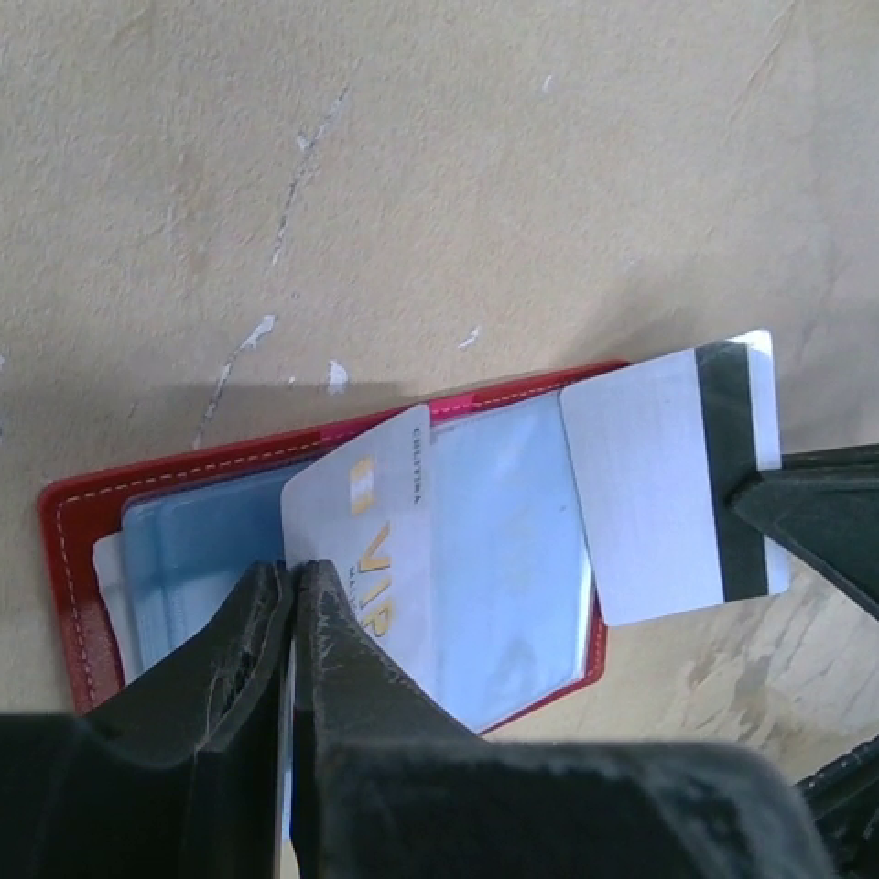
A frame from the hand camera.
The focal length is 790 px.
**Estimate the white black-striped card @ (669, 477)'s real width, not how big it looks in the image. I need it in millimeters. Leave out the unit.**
53

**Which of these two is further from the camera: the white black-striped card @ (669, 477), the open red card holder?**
white black-striped card

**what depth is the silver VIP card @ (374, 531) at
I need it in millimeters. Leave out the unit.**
172

